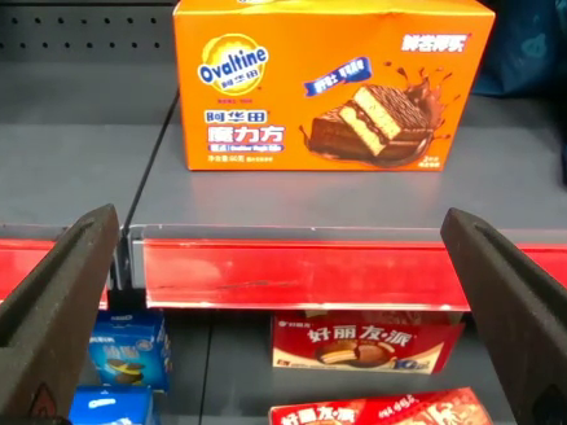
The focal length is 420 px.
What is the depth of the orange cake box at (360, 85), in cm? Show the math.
Real size ~ 17.0 cm
Endpoints: (180, 85), (470, 85)
Size in pixels = 470 - 180 = 290 px
Depth = focal length * real size / size in pixels = 420 * 17.0 / 290 = 24.6 cm
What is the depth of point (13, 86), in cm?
40.7
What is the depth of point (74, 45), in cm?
44.9
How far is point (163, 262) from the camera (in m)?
0.235
